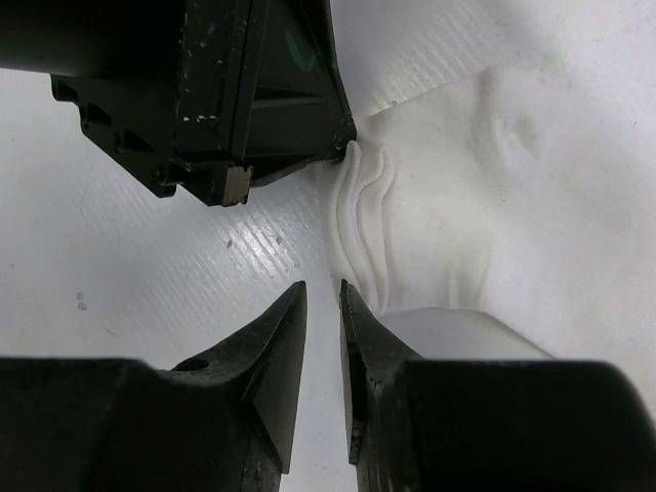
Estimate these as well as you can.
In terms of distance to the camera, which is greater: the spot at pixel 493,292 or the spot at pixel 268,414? spot at pixel 493,292
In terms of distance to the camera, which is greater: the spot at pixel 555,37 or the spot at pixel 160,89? spot at pixel 555,37
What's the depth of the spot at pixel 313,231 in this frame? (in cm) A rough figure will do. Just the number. 19
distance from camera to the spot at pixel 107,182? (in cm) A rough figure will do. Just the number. 20
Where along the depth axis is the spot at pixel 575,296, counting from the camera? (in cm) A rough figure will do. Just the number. 17
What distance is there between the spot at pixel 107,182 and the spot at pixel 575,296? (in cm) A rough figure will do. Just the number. 22
